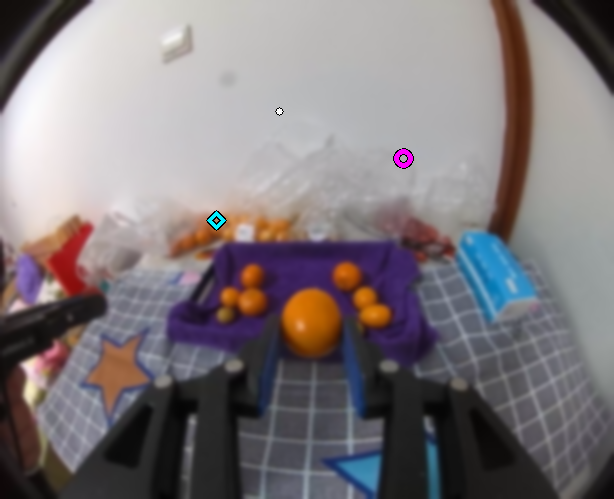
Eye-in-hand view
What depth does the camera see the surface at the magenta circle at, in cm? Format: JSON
{"value_cm": 31}
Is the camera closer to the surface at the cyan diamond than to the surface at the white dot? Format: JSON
{"value": false}
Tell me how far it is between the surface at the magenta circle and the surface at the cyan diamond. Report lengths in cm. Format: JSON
{"value_cm": 44}
